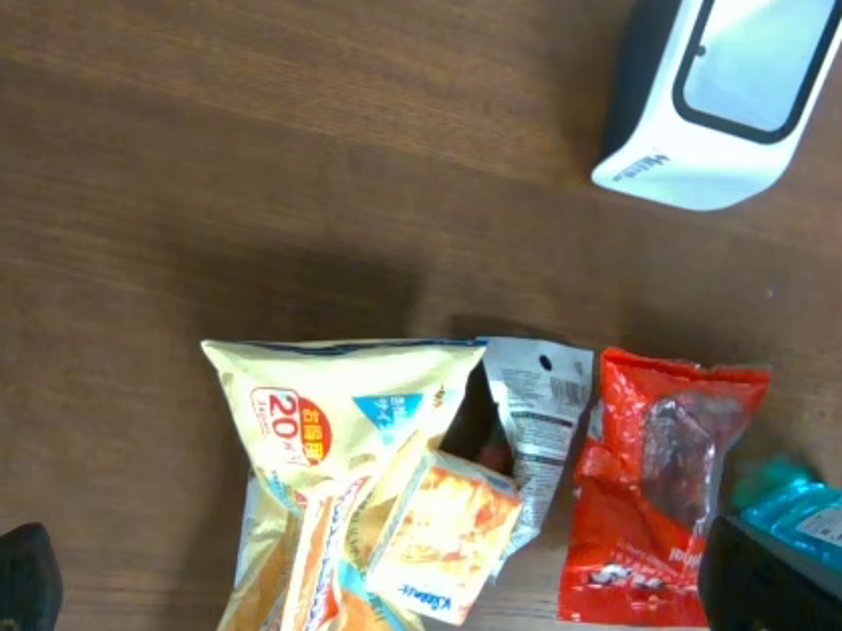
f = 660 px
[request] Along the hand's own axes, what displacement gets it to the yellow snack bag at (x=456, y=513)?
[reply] Move the gripper 0.034 m right, 0.141 m down and 0.166 m forward.
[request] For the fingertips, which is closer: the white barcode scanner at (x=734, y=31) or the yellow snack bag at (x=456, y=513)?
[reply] Closer one's the yellow snack bag.
